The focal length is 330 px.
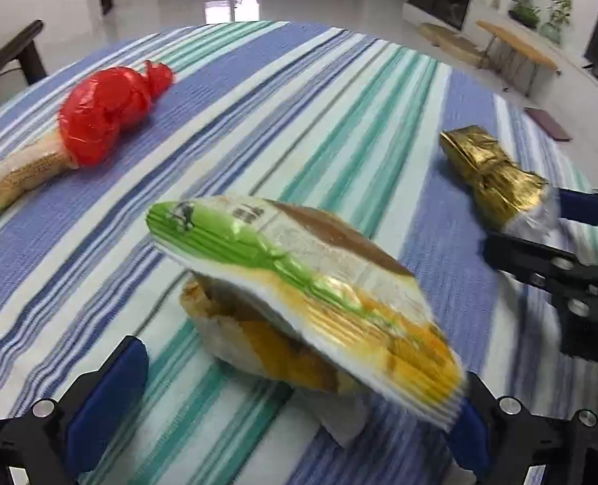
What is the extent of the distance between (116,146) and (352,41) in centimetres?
27.5

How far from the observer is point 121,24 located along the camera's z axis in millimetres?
1782

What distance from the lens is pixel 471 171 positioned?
0.16 m

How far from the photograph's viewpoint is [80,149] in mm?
142

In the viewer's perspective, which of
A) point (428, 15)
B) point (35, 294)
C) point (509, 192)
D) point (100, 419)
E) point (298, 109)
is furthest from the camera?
point (428, 15)

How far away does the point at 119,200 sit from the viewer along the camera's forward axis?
0.15 m

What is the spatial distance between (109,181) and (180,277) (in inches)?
3.20

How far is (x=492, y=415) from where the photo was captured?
64 mm

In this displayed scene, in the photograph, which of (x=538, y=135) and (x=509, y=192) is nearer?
(x=509, y=192)

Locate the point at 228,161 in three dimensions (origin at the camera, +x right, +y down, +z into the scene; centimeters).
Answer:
(-3.8, -4.5, 17.0)

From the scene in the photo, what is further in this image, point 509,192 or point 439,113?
point 439,113

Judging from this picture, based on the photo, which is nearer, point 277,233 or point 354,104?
point 277,233

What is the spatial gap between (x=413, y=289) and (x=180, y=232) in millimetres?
59

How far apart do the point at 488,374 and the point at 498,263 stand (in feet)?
0.18

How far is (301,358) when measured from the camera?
0.08 metres

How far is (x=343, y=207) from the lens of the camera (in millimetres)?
156

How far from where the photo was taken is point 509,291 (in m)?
0.13

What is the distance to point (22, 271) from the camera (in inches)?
4.65

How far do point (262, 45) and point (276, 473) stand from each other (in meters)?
0.34

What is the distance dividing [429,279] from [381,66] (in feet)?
0.75

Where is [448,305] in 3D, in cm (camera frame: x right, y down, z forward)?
(6.5, 2.7, 12.8)

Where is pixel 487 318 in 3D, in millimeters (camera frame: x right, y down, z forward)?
(85, 33, 124)

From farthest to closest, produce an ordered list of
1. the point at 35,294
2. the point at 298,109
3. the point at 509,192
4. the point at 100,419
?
the point at 298,109, the point at 509,192, the point at 35,294, the point at 100,419
